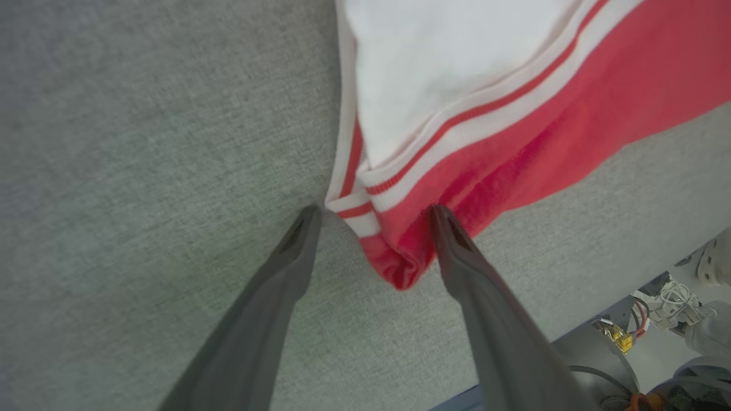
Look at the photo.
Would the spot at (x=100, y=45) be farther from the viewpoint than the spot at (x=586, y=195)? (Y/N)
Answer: N.
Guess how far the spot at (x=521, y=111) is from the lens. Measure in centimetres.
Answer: 8.9
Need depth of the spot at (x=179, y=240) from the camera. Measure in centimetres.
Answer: 8.7
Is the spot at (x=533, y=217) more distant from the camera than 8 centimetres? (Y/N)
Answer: Y.
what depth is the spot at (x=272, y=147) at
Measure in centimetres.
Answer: 8.6
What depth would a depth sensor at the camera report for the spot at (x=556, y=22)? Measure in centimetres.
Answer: 8.4
